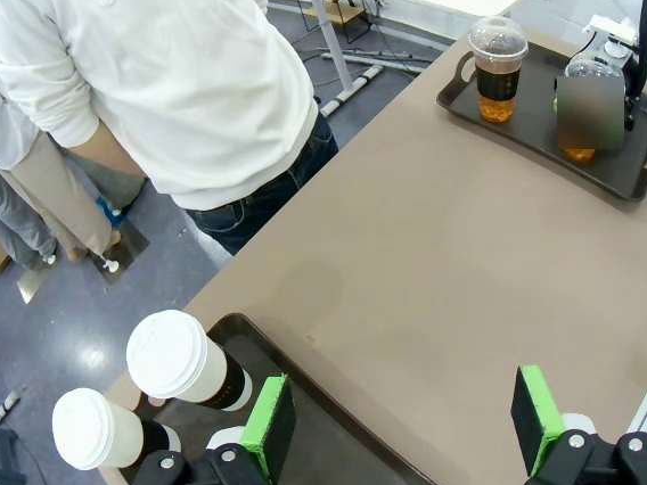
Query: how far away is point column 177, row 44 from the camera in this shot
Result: about 0.49 m
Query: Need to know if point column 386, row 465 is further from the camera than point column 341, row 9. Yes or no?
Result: no
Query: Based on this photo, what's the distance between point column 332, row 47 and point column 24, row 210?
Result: about 1.84 m
